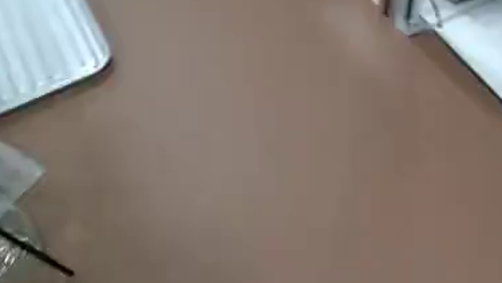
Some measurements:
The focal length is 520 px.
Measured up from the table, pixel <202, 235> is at 0.000 m.
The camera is 0.480 m above the table.
